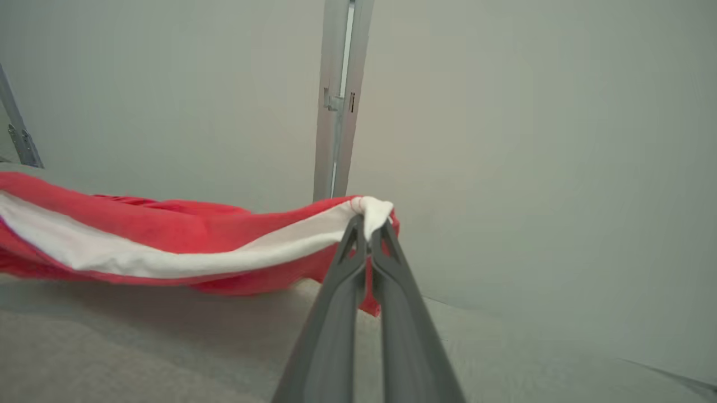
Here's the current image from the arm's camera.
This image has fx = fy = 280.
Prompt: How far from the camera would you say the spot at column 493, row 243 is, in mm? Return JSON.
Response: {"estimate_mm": 521}

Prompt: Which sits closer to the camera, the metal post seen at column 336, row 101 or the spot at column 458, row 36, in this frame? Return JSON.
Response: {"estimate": "spot at column 458, row 36"}

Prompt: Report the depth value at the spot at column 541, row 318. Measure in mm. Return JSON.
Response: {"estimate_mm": 553}

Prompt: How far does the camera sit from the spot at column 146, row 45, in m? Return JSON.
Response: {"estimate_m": 0.532}

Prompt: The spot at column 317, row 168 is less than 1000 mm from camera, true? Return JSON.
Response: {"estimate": true}

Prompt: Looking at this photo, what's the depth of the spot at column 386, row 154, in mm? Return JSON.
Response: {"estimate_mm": 512}

